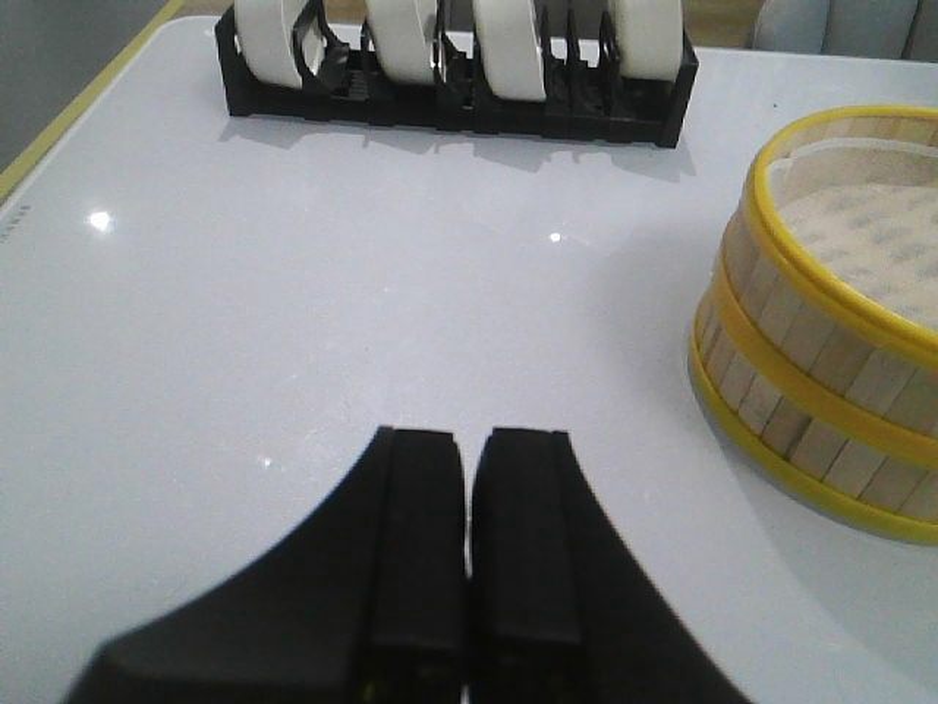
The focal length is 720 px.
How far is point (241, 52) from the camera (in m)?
0.62
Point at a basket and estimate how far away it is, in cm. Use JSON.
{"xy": [815, 336], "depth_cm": 33.3}
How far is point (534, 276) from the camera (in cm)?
51.4
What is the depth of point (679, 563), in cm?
35.7
